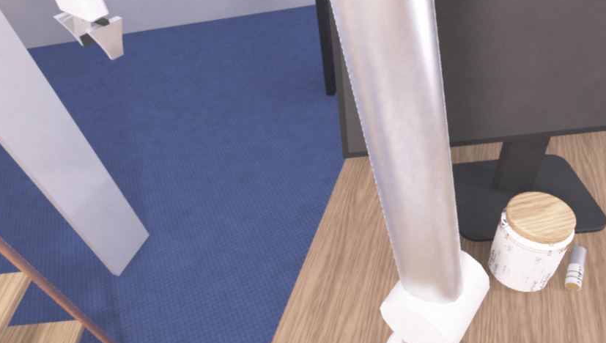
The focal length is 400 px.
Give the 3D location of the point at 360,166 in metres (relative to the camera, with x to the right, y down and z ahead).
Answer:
(0.111, -0.009, 0.779)

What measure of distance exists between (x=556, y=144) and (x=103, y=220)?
1.37 m

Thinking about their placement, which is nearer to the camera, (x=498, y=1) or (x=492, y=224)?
(x=498, y=1)

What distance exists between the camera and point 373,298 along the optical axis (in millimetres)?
581

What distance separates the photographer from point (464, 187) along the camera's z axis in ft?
2.27

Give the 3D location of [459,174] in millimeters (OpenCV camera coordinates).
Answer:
(279, 6, 715)

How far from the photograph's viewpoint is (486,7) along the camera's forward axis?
17.76 inches

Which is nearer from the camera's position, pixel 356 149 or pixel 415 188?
pixel 415 188

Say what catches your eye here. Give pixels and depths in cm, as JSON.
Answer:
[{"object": "monitor", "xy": [512, 97], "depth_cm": 53.3}, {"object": "battery", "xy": [575, 268], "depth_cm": 55.2}, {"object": "jar", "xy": [530, 240], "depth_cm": 48.5}]

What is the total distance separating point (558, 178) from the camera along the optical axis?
678mm

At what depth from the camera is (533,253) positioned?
49.2 centimetres

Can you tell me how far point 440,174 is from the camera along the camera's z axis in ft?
0.88

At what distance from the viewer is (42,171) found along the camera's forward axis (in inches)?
46.30

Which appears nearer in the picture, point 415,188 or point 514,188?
point 415,188

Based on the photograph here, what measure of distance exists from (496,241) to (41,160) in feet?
3.96

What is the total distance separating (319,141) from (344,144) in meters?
1.35

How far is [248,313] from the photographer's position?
4.419 ft

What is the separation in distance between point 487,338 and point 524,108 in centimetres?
30.9
